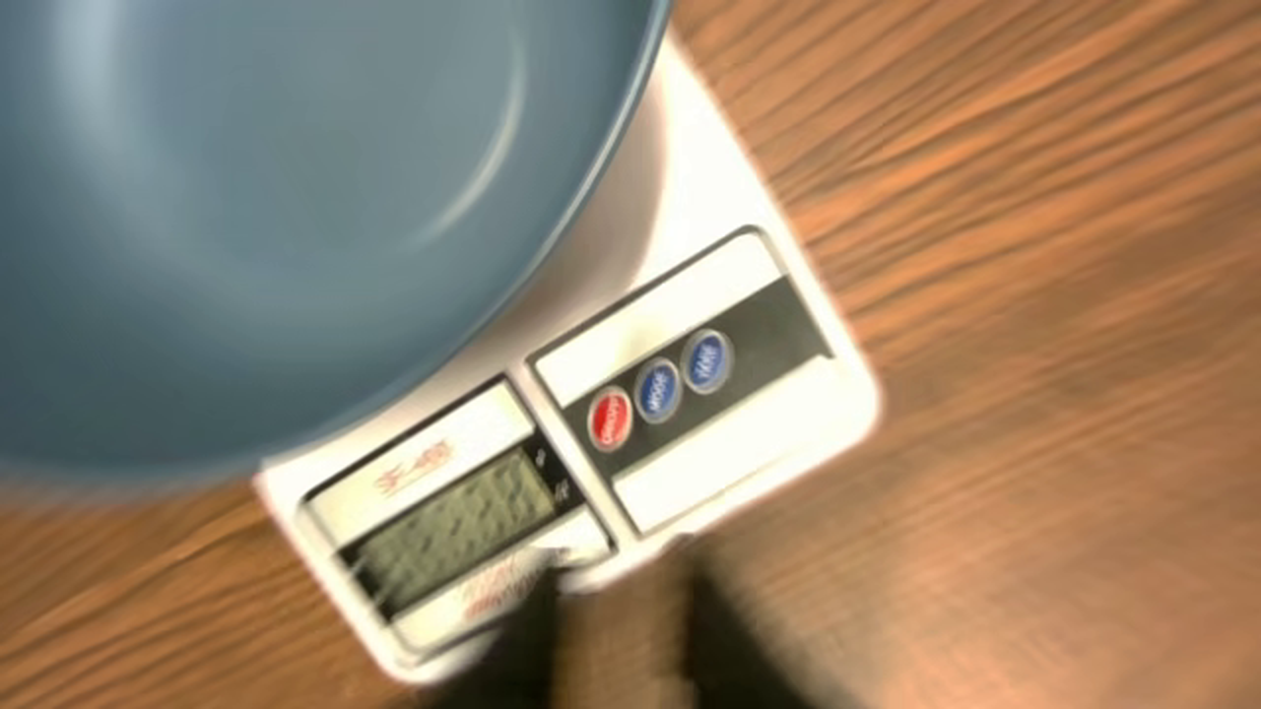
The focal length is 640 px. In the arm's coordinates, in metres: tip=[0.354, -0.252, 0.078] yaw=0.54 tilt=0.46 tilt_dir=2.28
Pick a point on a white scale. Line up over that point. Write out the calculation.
White scale: pixel (670, 375)
Spot straight below the gripper: (651, 486)
Error right in the picture ~ 0.004 m
Error up in the picture ~ 0.029 m
Picture right, in the arm's axes = (cos(yaw), sin(yaw)) = (cos(0.54), sin(0.54)) = (0.858, 0.514)
Picture up, in the arm's axes = (-sin(yaw), cos(yaw)) = (-0.514, 0.858)
Move = error right * picture right + error up * picture up = 0.004 * (0.858, 0.514) + 0.029 * (-0.514, 0.858) = (-0.011, 0.027) m
New position = tip + move = (0.354, -0.252) + (-0.011, 0.027) = (0.343, -0.225) m
Length of the move = sqrt((-0.011)**2 + 0.027**2) = 0.029 m
Lined up before the move (within 0.02 m)? 0.029 >= 0.02, so no
